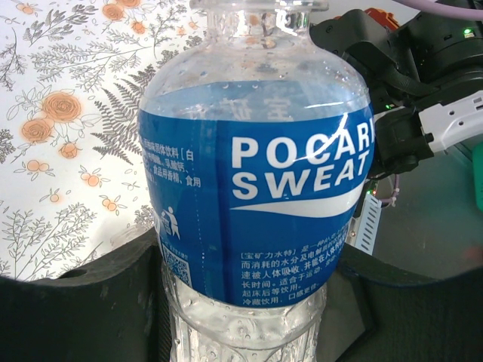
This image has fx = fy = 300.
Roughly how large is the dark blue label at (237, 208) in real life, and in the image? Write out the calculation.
Physical span ≈ 5.3 cm
Edge pixels: (154, 209), (354, 207)
Span in pixels = √((354 - 154)² + (209 - 207)²) = 200 px
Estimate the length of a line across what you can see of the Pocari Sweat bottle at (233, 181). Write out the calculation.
Physical span ≈ 5.5 cm
Edge pixels: (148, 181), (364, 181)
Span in pixels = 364 - 148 = 216 px
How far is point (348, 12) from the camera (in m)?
0.246
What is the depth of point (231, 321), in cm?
8.7
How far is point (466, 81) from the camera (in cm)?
24.8
